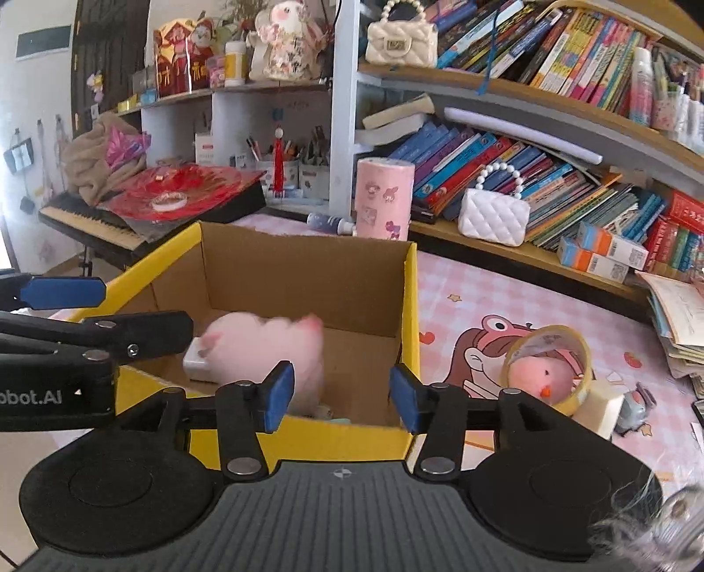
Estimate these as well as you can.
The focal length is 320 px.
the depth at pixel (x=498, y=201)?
19.9 in, roughly.
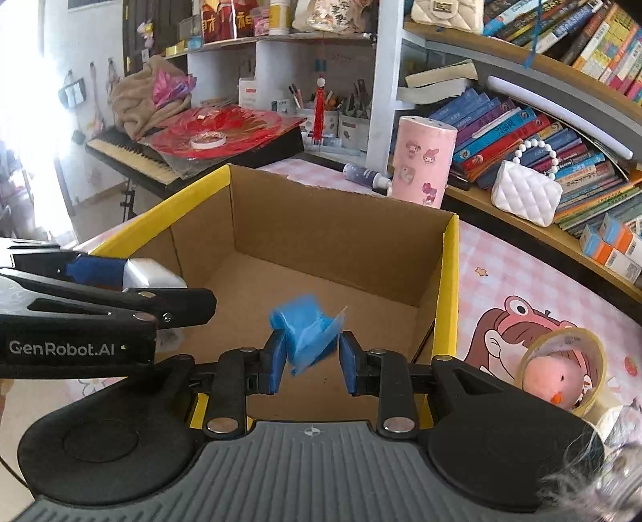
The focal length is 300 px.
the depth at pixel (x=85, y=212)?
78.9 in, roughly.
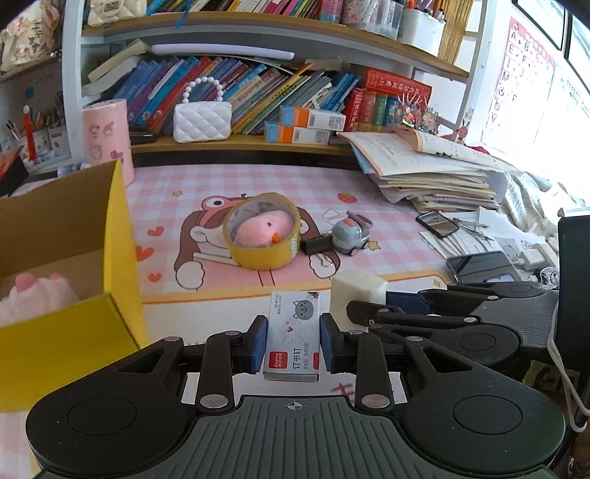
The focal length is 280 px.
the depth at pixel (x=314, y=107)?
23.3 in, roughly.
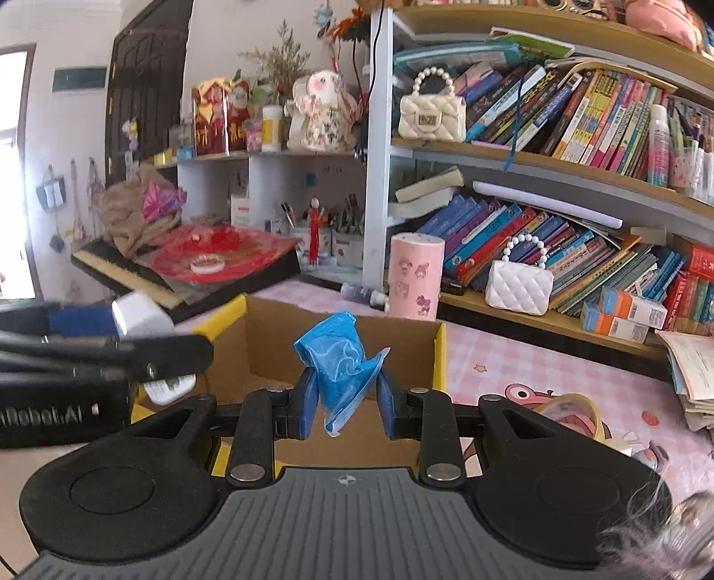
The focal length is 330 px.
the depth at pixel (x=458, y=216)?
25.0 in, roughly.
